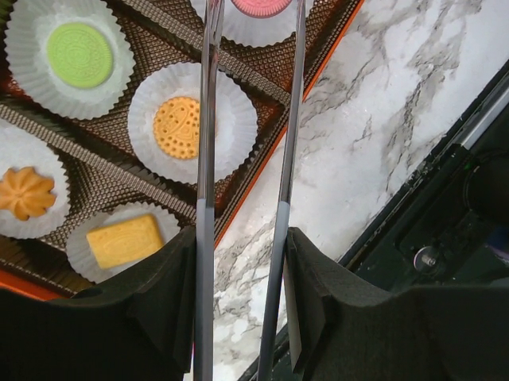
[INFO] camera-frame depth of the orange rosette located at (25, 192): 9.5 in
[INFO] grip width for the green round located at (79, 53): 1.8 in
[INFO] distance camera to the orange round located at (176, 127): 9.5 in
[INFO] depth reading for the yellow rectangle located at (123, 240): 10.1 in
